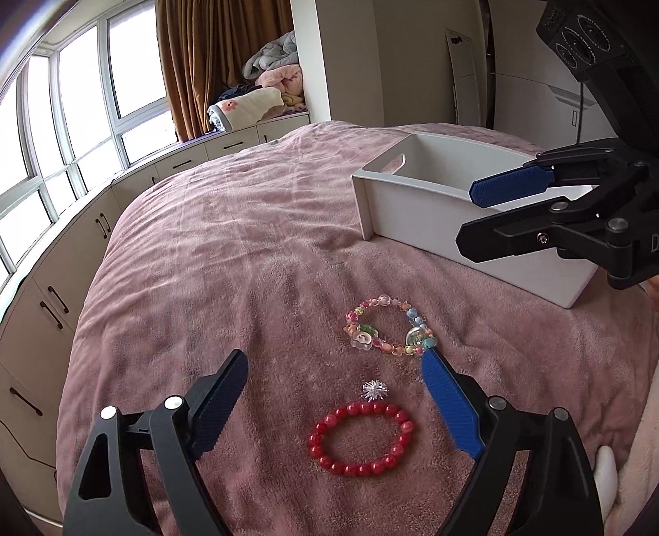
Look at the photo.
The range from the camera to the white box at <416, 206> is 26 cm.
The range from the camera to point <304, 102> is 144 cm.
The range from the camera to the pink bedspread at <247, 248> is 33 cm.
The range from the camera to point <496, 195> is 13 cm.
